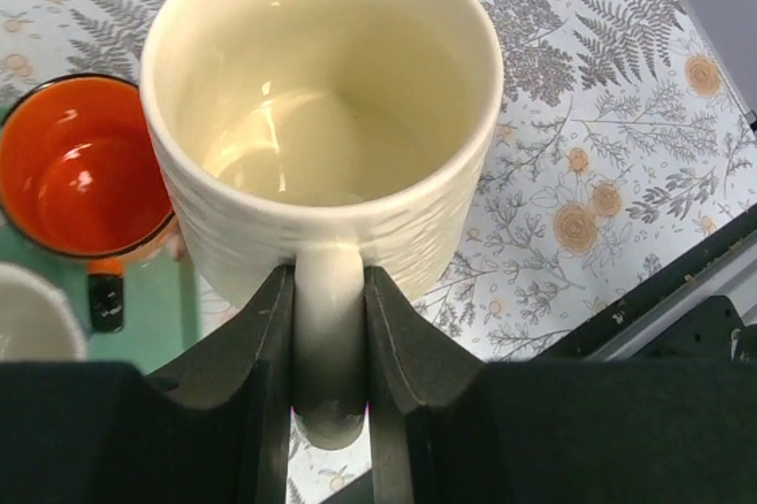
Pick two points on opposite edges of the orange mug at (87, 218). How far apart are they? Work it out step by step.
Physical size ≈ 12.1 cm
Edge pixels: (48, 80), (119, 329)
Size in pixels = √((119 − 48)² + (329 − 80)²) = 259 px
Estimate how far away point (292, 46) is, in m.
0.185
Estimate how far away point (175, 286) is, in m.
0.347
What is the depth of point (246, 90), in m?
0.188
